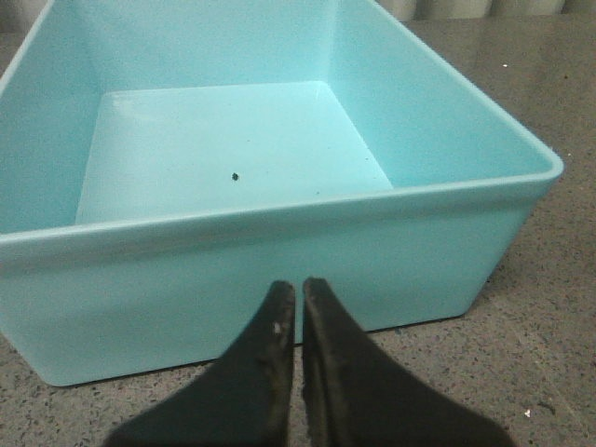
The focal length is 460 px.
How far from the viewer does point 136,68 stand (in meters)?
0.42

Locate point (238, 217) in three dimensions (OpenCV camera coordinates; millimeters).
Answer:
(-21, 4, 161)

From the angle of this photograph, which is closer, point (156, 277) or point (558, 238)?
point (156, 277)

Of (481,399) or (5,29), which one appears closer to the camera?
(481,399)

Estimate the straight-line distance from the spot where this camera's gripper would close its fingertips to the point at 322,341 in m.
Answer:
0.04

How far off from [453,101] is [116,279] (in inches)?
7.36

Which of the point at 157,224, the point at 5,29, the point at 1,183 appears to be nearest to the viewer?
the point at 157,224

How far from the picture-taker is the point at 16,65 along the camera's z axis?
9.30 inches

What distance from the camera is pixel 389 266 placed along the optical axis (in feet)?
0.66

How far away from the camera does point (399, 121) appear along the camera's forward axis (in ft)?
1.00

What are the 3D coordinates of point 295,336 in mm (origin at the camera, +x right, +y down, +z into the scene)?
(-1, 60, 208)

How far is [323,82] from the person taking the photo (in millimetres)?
451

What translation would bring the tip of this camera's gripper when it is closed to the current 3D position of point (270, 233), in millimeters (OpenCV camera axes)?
(-10, -23, 53)

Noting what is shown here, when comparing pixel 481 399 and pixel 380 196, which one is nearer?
pixel 380 196

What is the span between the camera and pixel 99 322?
18.3cm

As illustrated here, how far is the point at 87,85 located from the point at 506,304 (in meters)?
0.34

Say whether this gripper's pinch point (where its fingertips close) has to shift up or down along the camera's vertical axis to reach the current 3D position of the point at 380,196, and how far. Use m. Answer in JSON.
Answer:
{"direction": "up", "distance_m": 0.036}

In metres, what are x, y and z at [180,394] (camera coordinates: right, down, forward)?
(-0.016, 0.026, 0.064)

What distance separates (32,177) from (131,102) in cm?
19.0

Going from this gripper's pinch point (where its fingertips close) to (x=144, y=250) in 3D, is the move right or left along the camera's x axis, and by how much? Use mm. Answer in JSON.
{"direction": "left", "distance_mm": 54}

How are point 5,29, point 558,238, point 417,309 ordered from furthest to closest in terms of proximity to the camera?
point 5,29 → point 558,238 → point 417,309

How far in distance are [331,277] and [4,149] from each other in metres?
0.16

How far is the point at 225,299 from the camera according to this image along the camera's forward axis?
7.52 inches

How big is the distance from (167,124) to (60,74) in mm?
95

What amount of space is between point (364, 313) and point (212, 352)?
7.5 centimetres

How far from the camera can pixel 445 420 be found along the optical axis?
55 mm

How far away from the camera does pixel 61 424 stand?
20.3 centimetres
